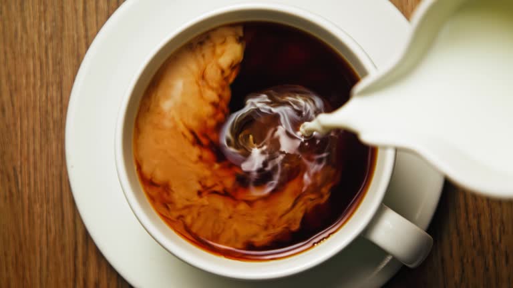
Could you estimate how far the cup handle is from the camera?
Approximately 24.0cm.
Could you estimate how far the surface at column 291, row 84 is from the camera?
Approximately 27.8cm.
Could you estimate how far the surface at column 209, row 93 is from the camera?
Approximately 26.7cm.
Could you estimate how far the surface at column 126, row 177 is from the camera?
Approximately 25.0cm.
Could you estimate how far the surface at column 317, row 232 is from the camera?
Approximately 27.7cm.
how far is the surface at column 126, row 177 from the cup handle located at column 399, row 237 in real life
That's roughly 9.5cm.
